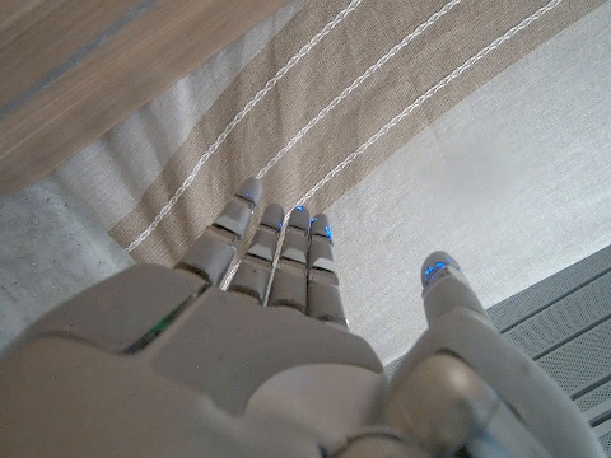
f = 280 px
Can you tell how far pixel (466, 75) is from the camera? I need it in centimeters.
58.7 centimeters from the camera.
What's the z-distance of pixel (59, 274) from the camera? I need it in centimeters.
Somewhere near 58.3 centimeters.
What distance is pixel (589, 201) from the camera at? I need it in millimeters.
Its depth is about 666 millimeters.
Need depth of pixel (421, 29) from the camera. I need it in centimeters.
Its depth is about 56.3 centimeters.
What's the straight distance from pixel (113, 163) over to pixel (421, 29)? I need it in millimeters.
Looks like 678 millimeters.
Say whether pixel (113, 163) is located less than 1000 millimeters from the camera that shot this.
Yes
